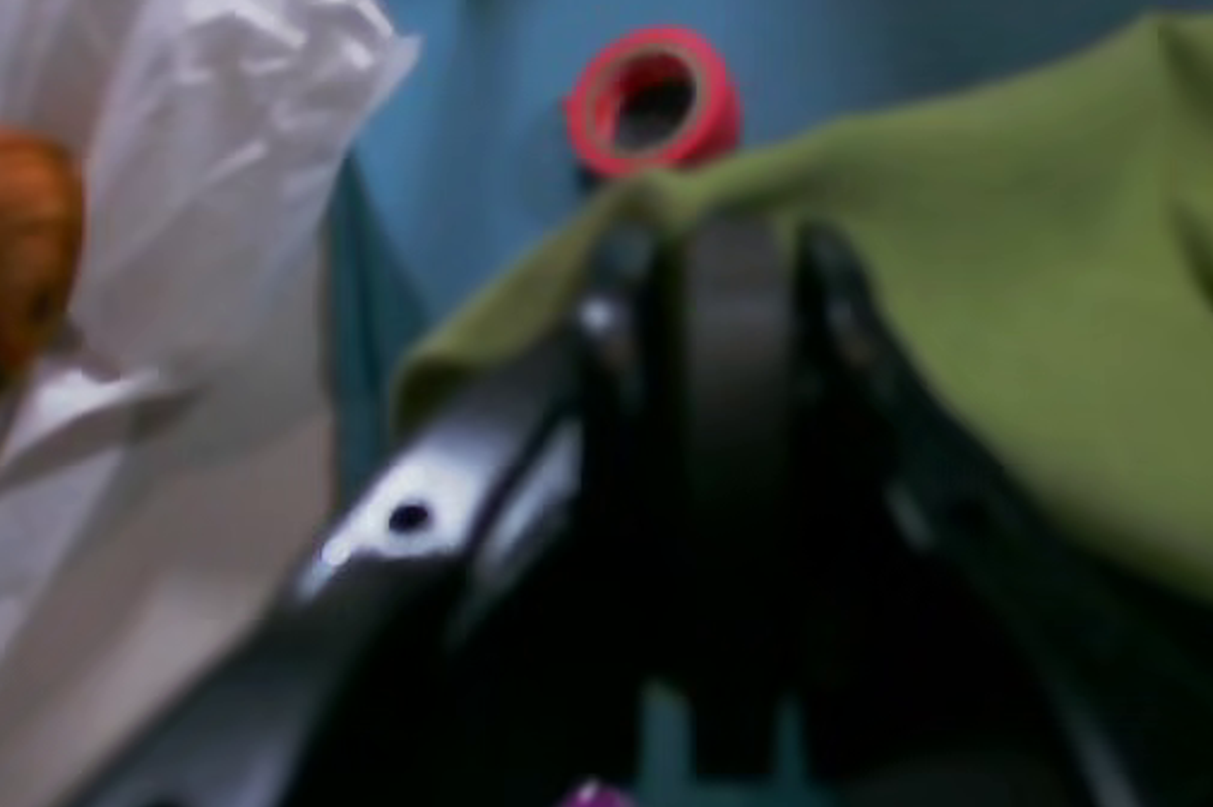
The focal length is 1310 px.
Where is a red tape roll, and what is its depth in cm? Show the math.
Location: (659, 99)
Edge pixels: (568, 113), (734, 88)
Size in pixels = sqrt((734 - 568)^2 + (113 - 88)^2) = 168 px
Actual size ≈ 4.9 cm
Depth = focal length * actual size / size in pixels = 1310 * 4.9 / 168 = 38.2 cm
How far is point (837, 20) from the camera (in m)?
0.367
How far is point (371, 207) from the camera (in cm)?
40.2
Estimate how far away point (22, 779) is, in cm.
38.2
